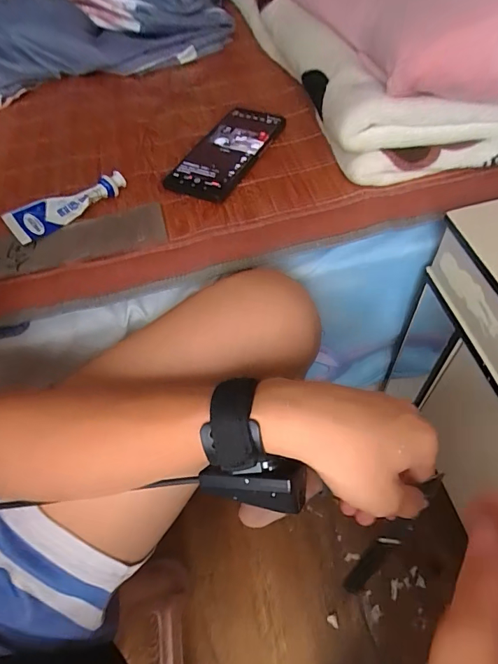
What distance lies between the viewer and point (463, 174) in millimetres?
435

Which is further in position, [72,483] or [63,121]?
[63,121]

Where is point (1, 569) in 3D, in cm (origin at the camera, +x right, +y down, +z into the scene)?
(-18.4, 17.7, 30.7)

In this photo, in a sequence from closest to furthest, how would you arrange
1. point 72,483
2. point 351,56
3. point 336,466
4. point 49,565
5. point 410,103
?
point 336,466 → point 72,483 → point 49,565 → point 410,103 → point 351,56

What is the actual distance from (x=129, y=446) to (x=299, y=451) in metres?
0.105

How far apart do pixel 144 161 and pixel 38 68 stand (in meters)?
0.312

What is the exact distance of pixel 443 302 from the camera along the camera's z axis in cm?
39.6

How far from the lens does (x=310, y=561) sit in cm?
70.3

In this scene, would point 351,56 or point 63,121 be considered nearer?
point 351,56

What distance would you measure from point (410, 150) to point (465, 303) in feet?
0.560

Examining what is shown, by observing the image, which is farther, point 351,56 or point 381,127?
point 351,56

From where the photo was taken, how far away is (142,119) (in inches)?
22.99

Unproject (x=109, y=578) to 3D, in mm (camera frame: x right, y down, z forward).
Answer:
(-118, 209, 347)

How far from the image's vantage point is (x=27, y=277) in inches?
16.52

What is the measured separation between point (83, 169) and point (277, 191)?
9.68 inches

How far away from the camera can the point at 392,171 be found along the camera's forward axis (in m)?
0.427

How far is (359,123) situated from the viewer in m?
0.401

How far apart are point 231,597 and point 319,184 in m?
0.649

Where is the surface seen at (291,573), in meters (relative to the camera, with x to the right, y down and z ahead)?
(0.073, 0.418, 0.693)

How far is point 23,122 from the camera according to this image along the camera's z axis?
0.600m

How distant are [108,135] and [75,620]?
55.7cm

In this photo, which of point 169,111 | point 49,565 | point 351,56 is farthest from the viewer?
point 169,111

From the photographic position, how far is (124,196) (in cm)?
47.0
